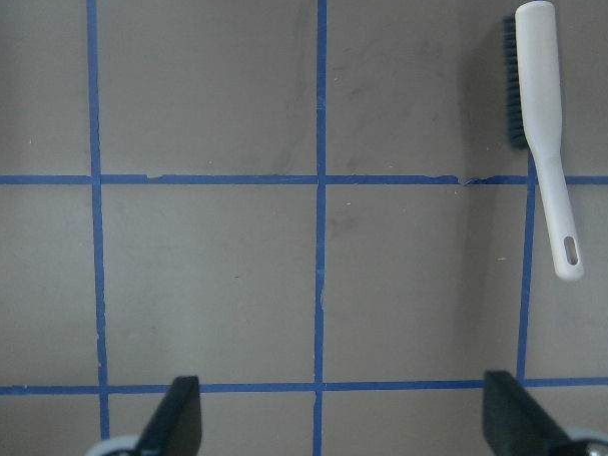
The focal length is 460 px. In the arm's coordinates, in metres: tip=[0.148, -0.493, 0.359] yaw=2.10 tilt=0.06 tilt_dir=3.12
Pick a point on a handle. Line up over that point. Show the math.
Handle: at (561, 230)
Going straight down, the gripper lands at: (306, 254)
Error right in the image ≈ 0.247 m
Error up in the image ≈ 0.028 m
Image right, in the arm's axes = (cos(yaw), sin(yaw)) = (cos(2.10), sin(2.10)) = (-0.505, 0.863)
Image up, in the arm's axes = (-sin(yaw), cos(yaw)) = (-0.863, -0.505)
Move = error right * image right + error up * image up = 0.247 * (-0.505, 0.863) + 0.028 * (-0.863, -0.505) = (-0.149, 0.199) m
Target = tip + move = (0.148, -0.493) + (-0.149, 0.199) = (-0.001, -0.294) m
Distance to move = sqrt((-0.149)^2 + 0.199^2) = 0.249 m
Already lined up (within 0.02 m)? 0.249 >= 0.02, so no
